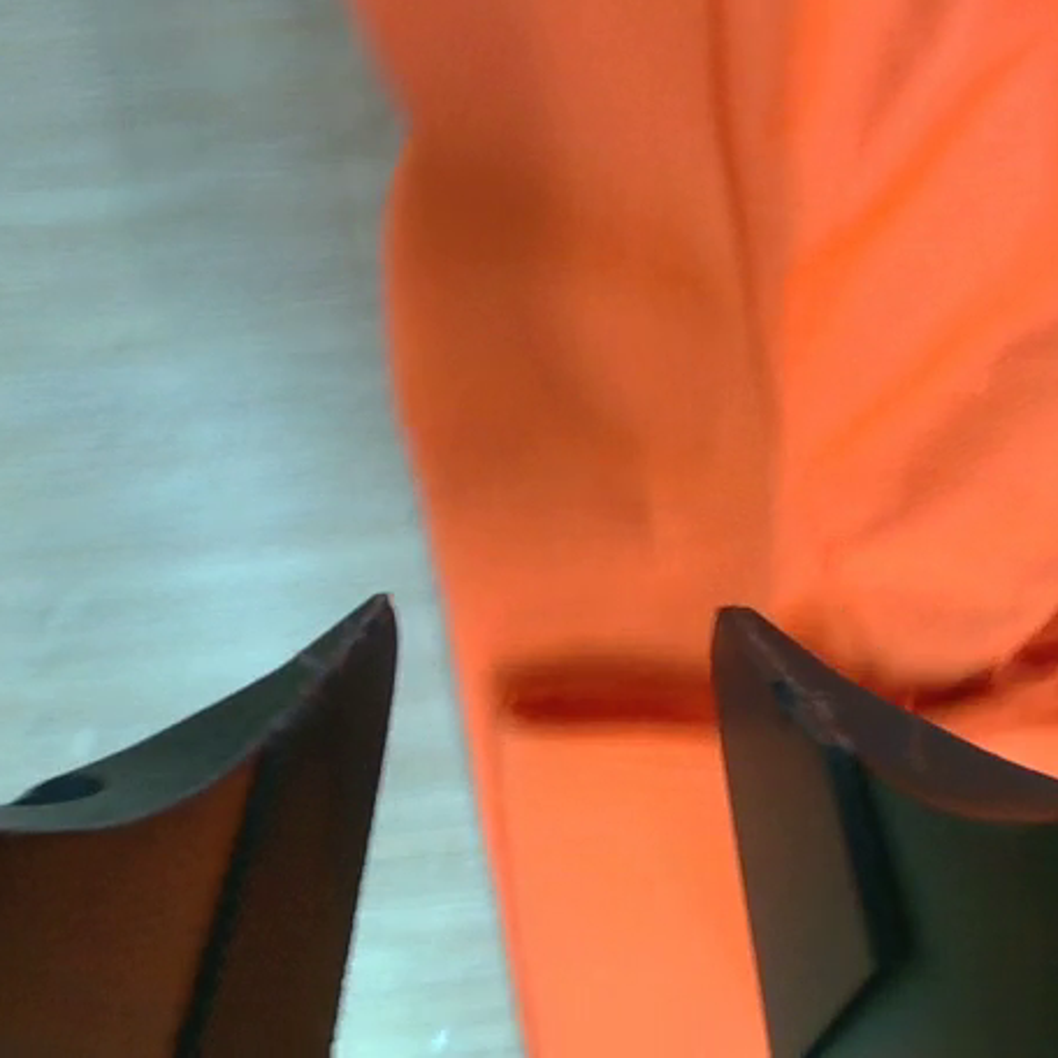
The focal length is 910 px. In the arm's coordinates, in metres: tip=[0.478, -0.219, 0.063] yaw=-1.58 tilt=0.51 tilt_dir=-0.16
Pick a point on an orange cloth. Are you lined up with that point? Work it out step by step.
Orange cloth: at (861, 293)
Going straight down, the gripper lands at: (548, 531)
Gap right in the image ≈ 0.057 m
Gap up in the image ≈ 0.048 m
Image right, in the arm's axes = (cos(yaw), sin(yaw)) = (cos(-1.58), sin(-1.58)) = (-0.009, -1.000)
Image up, in the arm's axes = (-sin(yaw), cos(yaw)) = (1.000, -0.009)
Move = gap right × image right + gap up × image up = 0.057 × (-0.009, -1.000) + 0.048 × (1.000, -0.009) = (0.047, -0.057) m
New position = tip + move = (0.478, -0.219) + (0.047, -0.057) = (0.525, -0.276) m
Distance to move = √(0.047² + (-0.057)²) = 0.074 m
Lined up (within 0.02 m)? 0.074 ≥ 0.02, so no
